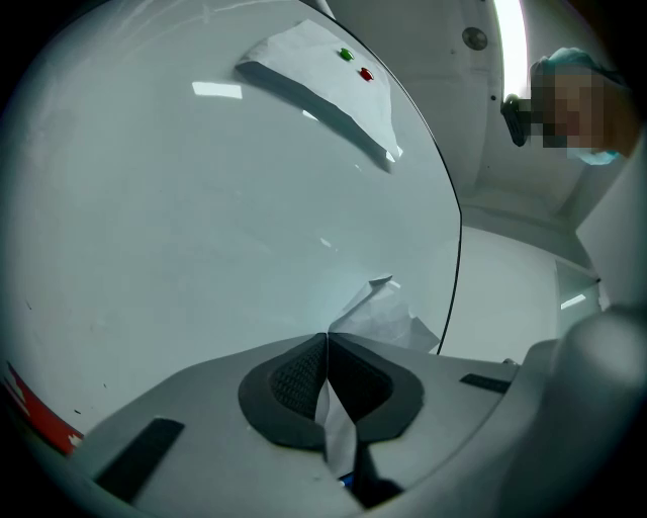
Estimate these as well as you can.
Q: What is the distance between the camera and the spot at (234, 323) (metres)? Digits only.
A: 0.076
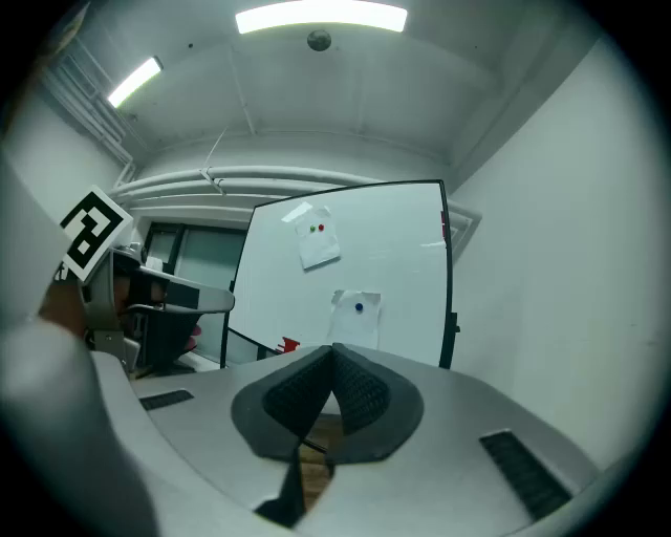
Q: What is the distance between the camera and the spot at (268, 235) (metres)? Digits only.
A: 0.912
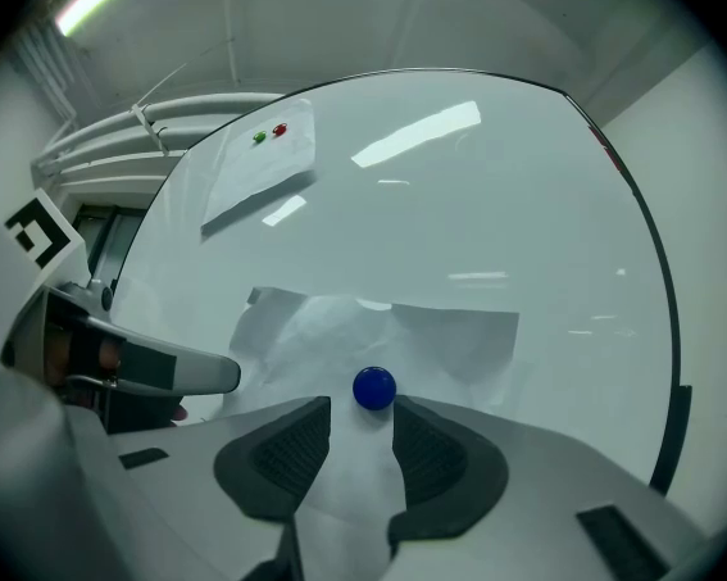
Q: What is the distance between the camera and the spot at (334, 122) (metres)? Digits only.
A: 0.249
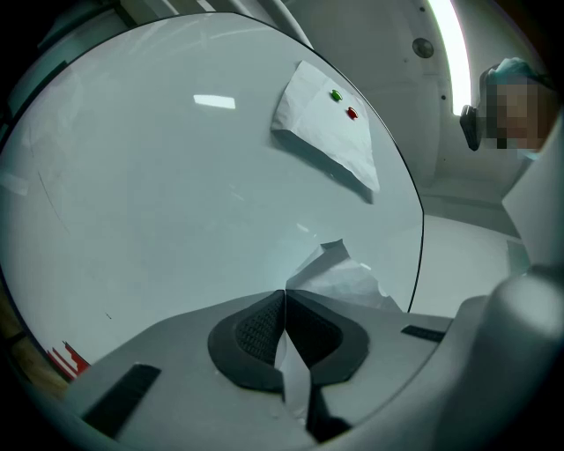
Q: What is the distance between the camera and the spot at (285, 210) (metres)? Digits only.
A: 0.125
